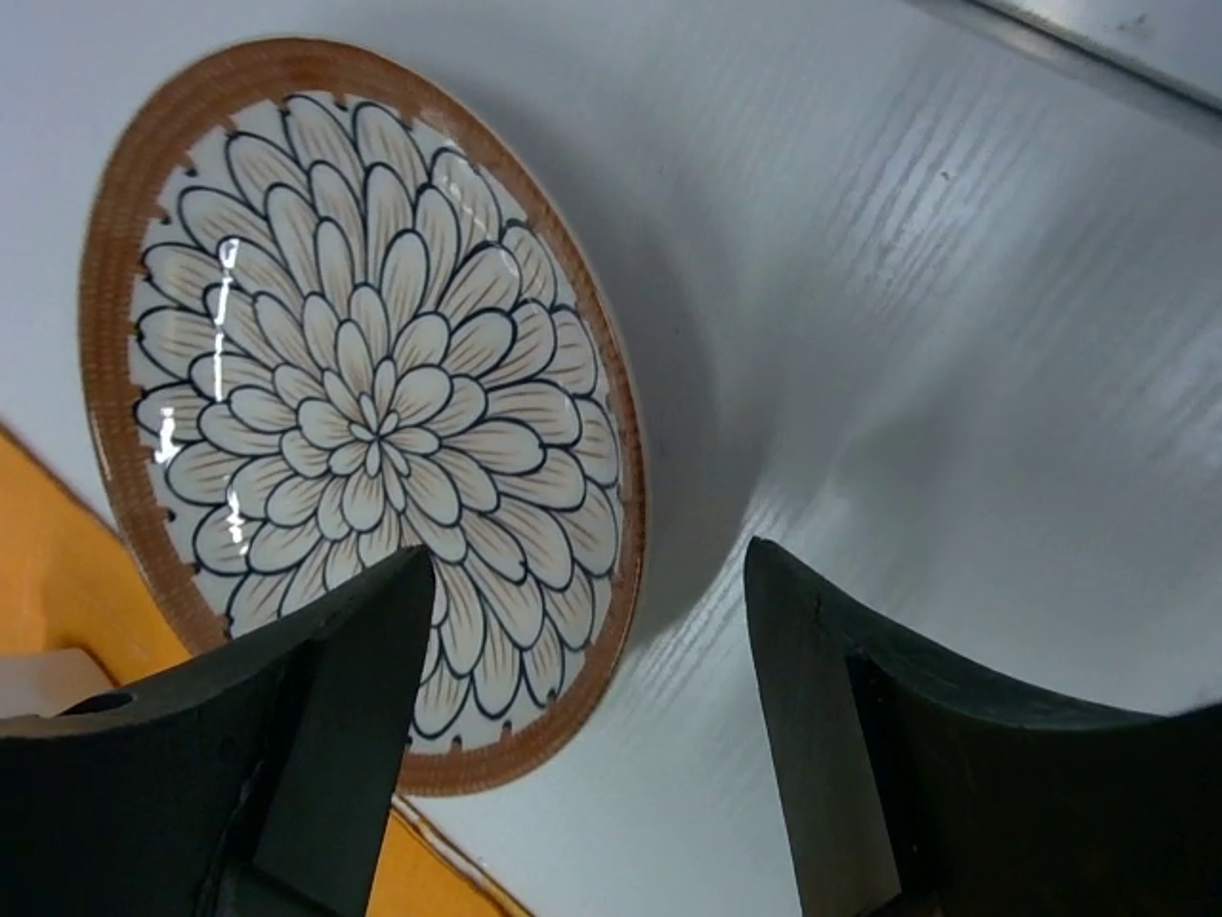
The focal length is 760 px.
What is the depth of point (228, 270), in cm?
23.5
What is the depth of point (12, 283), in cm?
30.9
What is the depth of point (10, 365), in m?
0.324
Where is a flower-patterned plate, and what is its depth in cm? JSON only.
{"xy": [350, 352], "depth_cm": 22.9}
